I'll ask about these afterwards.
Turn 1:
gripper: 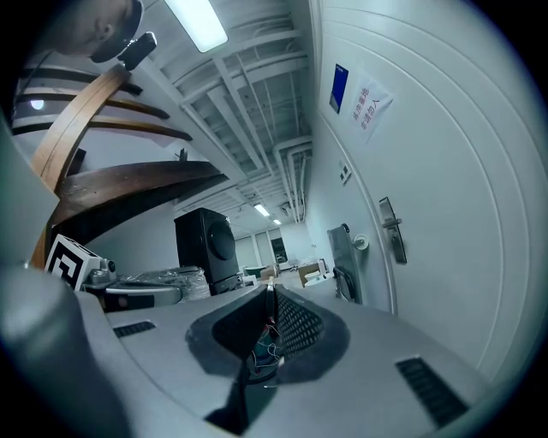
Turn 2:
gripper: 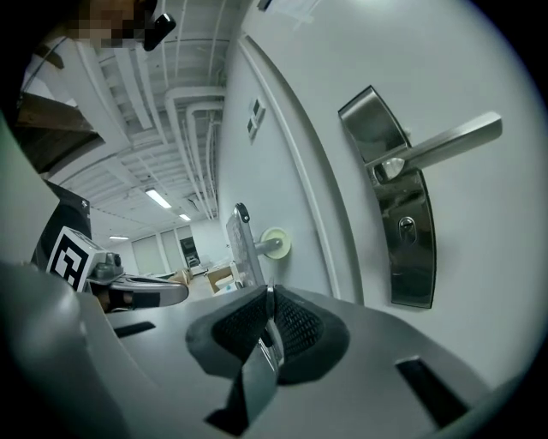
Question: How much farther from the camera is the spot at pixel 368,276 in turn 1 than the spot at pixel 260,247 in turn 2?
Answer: 0.51 m

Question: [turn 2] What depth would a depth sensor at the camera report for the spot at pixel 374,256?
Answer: approximately 0.18 m

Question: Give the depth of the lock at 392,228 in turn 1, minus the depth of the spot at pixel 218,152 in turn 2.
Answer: -1.06 m

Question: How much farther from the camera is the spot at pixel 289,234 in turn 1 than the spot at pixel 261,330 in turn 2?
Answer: 4.59 m

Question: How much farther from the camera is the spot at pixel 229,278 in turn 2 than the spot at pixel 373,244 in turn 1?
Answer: 1.78 m

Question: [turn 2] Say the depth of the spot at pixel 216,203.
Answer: approximately 3.69 m

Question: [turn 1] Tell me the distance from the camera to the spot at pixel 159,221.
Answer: approximately 1.91 m

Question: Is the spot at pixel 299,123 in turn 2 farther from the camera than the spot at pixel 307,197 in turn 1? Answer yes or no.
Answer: no

